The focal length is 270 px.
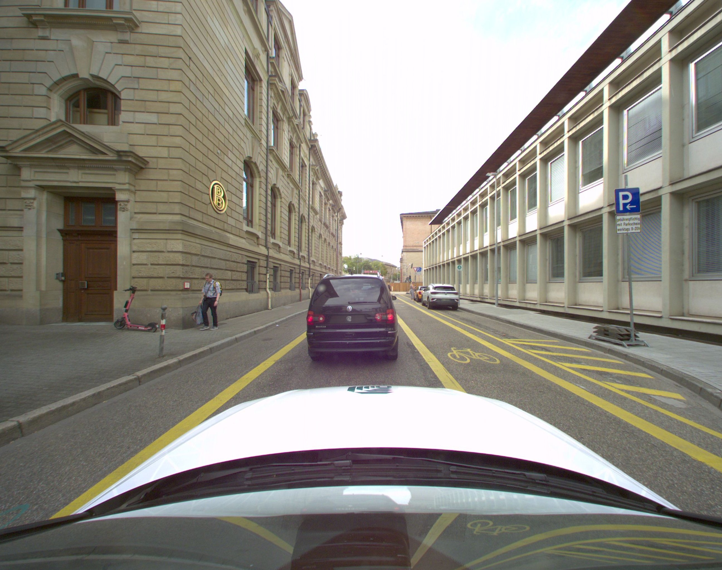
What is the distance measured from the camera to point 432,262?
127 ft

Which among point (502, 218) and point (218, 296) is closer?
point (218, 296)

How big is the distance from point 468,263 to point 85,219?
24506 millimetres

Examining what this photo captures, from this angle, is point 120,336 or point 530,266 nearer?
point 120,336

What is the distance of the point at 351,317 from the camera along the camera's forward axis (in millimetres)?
4828

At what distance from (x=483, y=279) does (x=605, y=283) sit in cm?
1154

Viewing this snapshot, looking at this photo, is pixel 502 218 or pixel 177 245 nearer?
pixel 177 245

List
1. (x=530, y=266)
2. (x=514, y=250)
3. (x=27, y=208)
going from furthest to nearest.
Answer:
1. (x=514, y=250)
2. (x=530, y=266)
3. (x=27, y=208)

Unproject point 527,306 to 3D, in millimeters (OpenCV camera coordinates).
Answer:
(8691, 1204, 14553)

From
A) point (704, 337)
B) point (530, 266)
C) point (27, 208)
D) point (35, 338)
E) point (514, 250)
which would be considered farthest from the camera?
point (514, 250)

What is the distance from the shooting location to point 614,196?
622 centimetres

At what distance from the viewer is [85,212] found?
8629mm

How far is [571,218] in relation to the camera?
11333mm

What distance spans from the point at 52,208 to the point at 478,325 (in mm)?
14494

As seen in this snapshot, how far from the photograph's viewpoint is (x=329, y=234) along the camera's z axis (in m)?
38.9

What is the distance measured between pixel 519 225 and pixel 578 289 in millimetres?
5342

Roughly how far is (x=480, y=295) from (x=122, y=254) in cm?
2097

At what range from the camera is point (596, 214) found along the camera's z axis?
10.1m

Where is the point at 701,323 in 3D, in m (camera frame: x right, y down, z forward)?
(8.48, 1.00, 6.84)

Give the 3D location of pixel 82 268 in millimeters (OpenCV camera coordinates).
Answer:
(-9047, -467, 8602)

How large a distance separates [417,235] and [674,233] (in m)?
57.6

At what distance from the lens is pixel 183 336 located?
287 inches

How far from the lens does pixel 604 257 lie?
31.8 ft
